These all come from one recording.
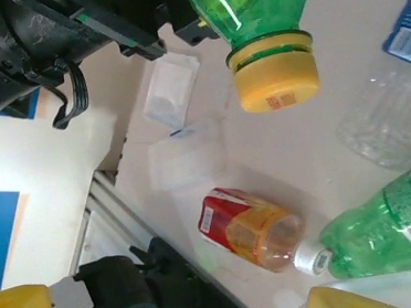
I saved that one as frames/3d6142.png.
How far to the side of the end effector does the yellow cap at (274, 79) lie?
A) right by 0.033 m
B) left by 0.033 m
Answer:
A) right by 0.033 m
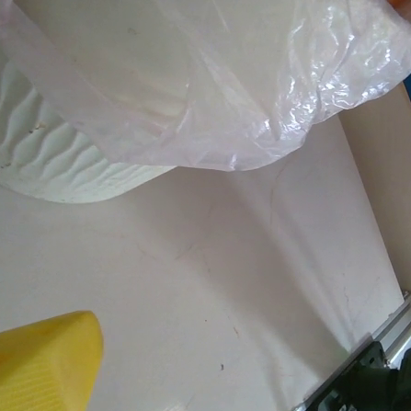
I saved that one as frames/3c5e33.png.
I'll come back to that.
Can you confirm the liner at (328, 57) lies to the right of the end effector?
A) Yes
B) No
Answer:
A) Yes
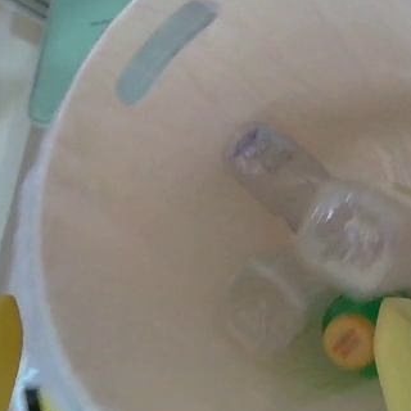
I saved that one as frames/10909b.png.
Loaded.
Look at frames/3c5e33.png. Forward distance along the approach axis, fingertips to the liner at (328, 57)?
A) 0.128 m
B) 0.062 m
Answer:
B) 0.062 m
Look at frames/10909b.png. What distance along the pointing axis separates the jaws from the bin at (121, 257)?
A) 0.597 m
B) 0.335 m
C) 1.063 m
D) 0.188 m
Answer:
D) 0.188 m
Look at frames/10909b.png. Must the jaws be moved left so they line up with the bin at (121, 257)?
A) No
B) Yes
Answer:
B) Yes
